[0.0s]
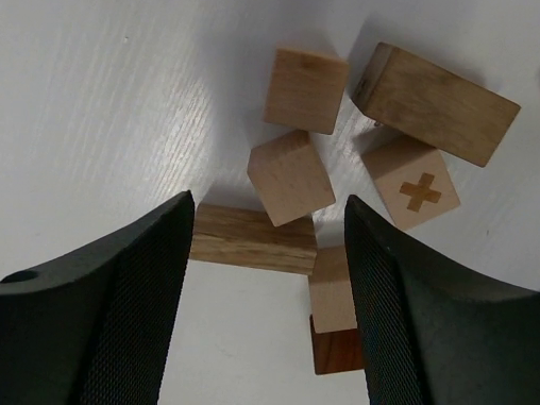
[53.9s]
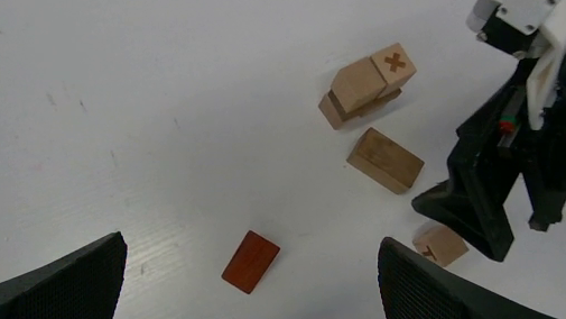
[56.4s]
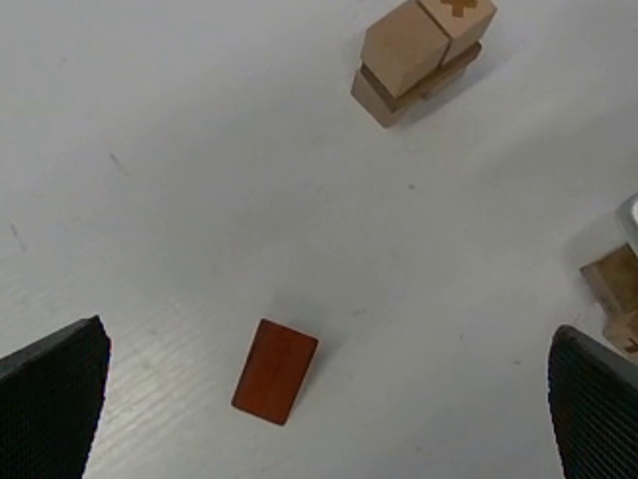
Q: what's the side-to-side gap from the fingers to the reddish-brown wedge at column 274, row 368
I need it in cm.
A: 3.4 cm left.
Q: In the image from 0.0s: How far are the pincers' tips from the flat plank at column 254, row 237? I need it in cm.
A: 4.7 cm.
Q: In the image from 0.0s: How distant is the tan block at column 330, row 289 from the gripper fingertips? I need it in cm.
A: 7.3 cm.
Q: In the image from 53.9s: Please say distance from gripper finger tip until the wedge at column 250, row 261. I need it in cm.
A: 22.1 cm.
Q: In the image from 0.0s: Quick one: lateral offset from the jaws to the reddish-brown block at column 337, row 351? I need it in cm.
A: 3.4 cm right.
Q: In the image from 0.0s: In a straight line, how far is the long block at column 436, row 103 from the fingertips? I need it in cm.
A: 7.9 cm.
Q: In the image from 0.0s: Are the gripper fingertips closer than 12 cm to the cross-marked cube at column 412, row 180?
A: Yep.
